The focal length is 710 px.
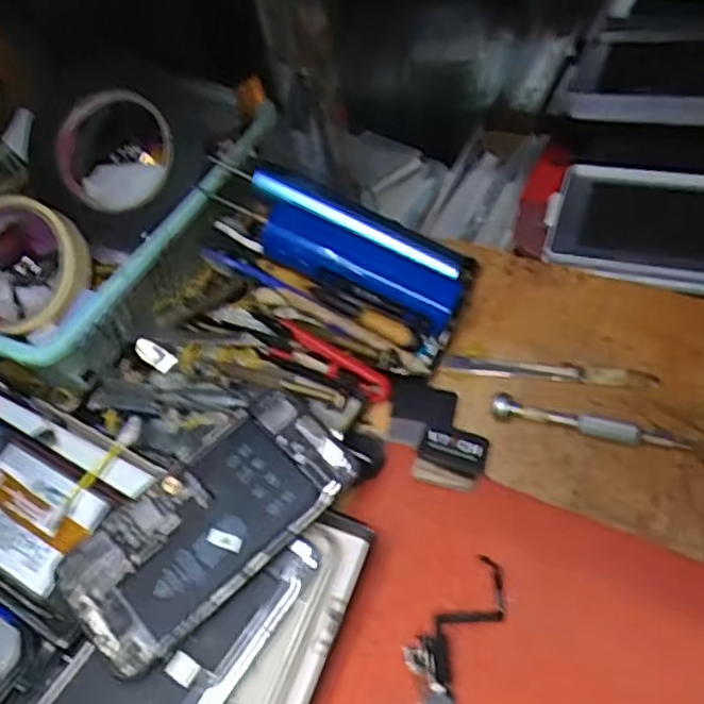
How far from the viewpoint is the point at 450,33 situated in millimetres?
592

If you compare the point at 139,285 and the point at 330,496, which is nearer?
the point at 330,496

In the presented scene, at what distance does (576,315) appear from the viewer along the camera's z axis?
45.1 cm

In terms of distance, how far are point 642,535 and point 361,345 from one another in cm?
19.3

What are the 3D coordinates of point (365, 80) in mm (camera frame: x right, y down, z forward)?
(15, -315, 824)

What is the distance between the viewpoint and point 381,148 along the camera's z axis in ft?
2.086

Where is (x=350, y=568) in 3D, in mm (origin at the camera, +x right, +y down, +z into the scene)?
(-1, 112, 367)

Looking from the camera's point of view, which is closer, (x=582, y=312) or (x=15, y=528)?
(x=15, y=528)

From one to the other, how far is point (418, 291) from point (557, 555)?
0.171 meters

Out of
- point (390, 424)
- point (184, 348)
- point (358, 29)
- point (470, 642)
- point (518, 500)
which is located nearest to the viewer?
point (470, 642)

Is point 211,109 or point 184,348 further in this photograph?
point 211,109

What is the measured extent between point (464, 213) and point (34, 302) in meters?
0.363

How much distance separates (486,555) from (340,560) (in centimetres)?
7.6

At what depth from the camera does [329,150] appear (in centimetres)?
45.6

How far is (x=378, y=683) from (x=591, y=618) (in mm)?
109

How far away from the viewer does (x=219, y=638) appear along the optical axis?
1.142ft

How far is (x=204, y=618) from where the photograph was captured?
1.143 ft

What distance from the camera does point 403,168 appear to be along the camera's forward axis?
0.641 meters

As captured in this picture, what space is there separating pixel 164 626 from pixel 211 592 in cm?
2.7

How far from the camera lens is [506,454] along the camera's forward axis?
16.04 inches

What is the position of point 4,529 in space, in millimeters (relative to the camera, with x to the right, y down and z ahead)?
(-190, 97, 389)

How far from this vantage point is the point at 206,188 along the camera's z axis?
46.8 centimetres

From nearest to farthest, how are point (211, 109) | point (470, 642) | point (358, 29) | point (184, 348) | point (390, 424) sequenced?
point (470, 642), point (390, 424), point (184, 348), point (211, 109), point (358, 29)
